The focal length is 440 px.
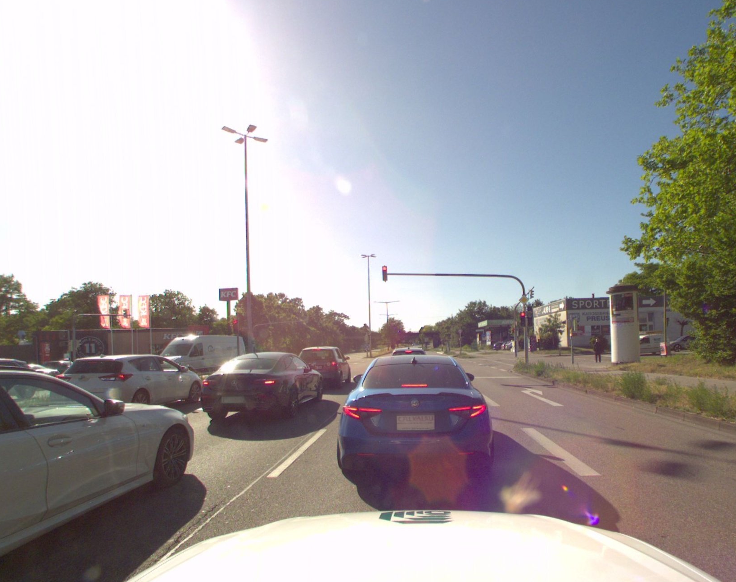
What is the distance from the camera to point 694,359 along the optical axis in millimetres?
15976

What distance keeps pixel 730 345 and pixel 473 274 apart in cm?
1293

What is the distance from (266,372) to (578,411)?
704 centimetres

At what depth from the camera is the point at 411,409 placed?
180 inches

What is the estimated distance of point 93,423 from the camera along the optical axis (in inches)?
155

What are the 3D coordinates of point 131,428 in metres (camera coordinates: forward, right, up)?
(4.33, -2.26, -1.33)

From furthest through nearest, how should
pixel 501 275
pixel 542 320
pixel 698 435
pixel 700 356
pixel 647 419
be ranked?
pixel 542 320, pixel 501 275, pixel 700 356, pixel 647 419, pixel 698 435

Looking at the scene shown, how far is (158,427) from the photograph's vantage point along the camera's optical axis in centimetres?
479

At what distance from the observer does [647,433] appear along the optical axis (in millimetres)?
6843

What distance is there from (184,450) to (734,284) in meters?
16.2

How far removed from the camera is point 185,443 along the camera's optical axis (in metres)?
5.31

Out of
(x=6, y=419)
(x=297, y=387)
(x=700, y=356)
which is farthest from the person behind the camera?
(x=700, y=356)

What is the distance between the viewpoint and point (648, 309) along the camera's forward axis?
51.7 meters

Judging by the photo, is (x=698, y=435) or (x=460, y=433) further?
(x=698, y=435)

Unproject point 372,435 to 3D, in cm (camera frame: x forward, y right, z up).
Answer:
(447, 6, -151)

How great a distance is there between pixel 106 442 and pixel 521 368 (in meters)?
21.7

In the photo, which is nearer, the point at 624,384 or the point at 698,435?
the point at 698,435

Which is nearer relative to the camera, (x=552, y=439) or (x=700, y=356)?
(x=552, y=439)

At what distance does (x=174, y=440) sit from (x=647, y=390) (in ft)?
33.1

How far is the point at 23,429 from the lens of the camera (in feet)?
10.8

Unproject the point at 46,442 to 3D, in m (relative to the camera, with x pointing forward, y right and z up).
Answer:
(3.40, -2.38, -1.13)

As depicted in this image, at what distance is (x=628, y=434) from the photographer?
671 cm

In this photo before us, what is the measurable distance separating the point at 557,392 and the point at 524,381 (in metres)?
4.28
